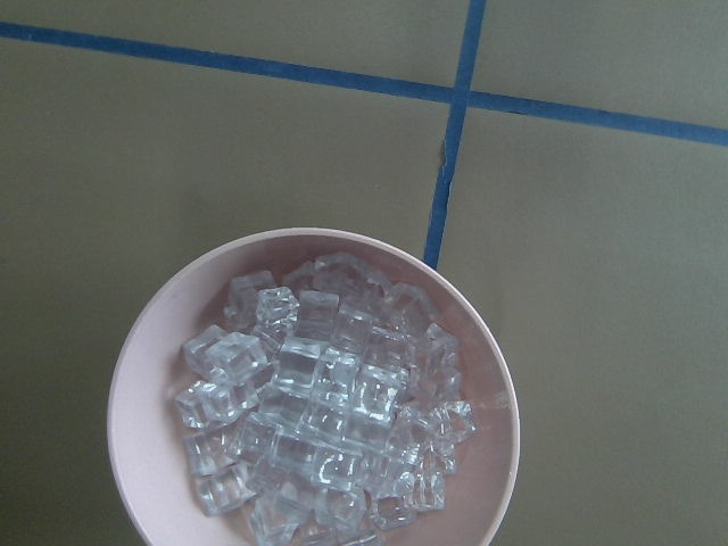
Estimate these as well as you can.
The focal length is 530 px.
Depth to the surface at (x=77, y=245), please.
0.361 m
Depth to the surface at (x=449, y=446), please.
0.305 m
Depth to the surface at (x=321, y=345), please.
0.297 m
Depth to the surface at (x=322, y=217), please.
0.348 m
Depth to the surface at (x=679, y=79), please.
0.327 m
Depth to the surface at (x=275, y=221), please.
0.350 m
